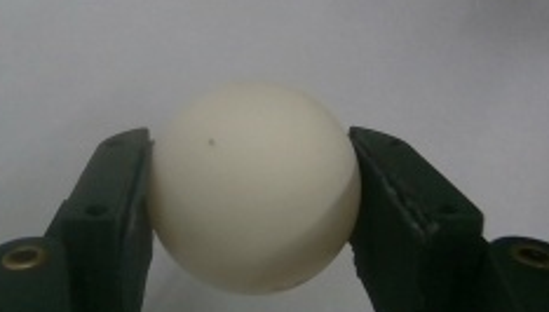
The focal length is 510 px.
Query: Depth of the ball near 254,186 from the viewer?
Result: 2.9 in.
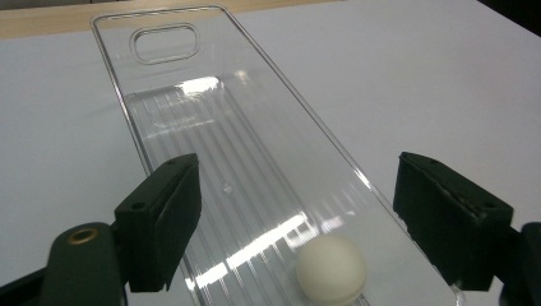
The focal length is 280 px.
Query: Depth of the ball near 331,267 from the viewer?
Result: 5.9 in.
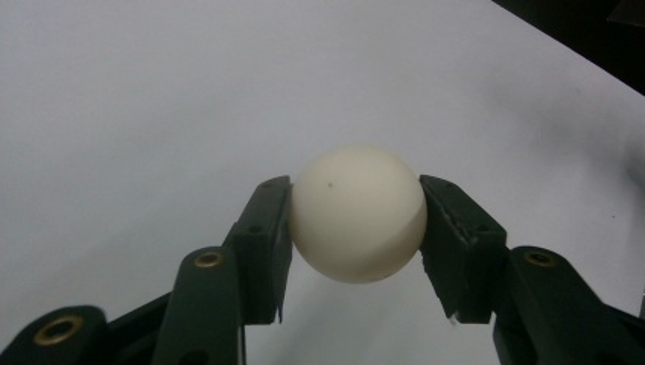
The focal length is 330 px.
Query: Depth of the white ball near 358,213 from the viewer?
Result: 2.9 in.
